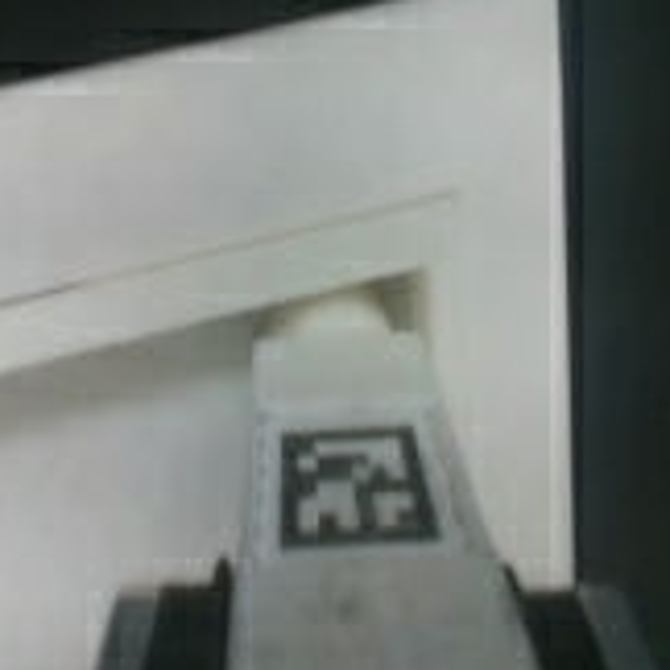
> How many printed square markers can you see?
There is one printed square marker.
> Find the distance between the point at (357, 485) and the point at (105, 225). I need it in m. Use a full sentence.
Measured point to point, the point at (357, 485) and the point at (105, 225) are 0.058 meters apart.
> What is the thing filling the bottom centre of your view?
A pale grey gripper part
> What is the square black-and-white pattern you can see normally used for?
It is normally read by a camera to identify something or work out its position.
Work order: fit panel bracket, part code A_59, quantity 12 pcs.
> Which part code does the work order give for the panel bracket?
The part code is A_59.
